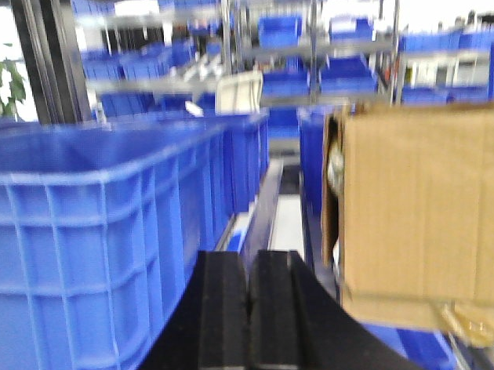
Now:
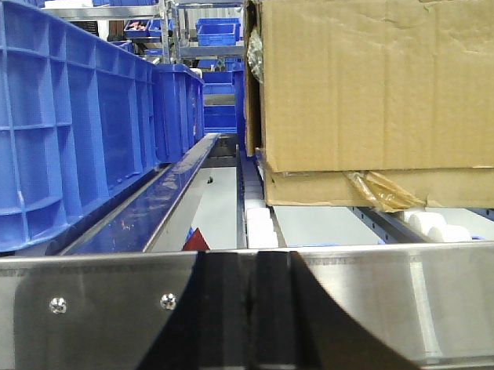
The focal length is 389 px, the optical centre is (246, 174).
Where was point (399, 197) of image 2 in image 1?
[489, 332]
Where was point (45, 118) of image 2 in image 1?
[136, 261]
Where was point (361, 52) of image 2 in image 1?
[453, 179]
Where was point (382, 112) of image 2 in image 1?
[475, 242]
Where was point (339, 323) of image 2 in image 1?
on the gripper
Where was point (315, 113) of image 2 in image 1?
[399, 237]
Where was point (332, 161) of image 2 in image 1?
[416, 287]
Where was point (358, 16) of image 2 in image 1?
[452, 142]
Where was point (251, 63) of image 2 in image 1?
[331, 181]
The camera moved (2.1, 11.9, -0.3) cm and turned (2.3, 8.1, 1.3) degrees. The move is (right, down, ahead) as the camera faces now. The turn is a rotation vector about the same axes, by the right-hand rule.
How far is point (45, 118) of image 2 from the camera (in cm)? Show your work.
In image 1: (136, 261)
Lens distortion: small
Corrected for the turn = (136, 261) rotated by (-2.3, -8.1, -1.3) degrees = (75, 286)
Disparity in y = 286 − 118 = 168 px
Pixels from centre = 286 − 174 = 112 px
Depth = (focal length × move down − pixels from centre × move ahead) / disparity = (389 × 11.9 − 112 × (-0.3)) / 168 = (4629.1 − (-33.6)) / 168 = 4662.7 / 168 = 27.8 cm
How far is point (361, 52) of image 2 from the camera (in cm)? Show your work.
In image 1: (453, 179)
Lens distortion: small
Corrected for the turn = (453, 179) rotated by (-2.3, -8.1, -1.3) degrees = (387, 190)
Disparity in y = 190 − 52 = 138 px
Pixels from centre = 190 − 174 = 16 px
Depth = (focal length × move down − pixels from centre × move ahead) / disparity = (389 × 11.9 − 16 × (-0.3)) / 138 = (4629.1 − (-4.8)) / 138 = 4633.9 / 138 = 33.6 cm
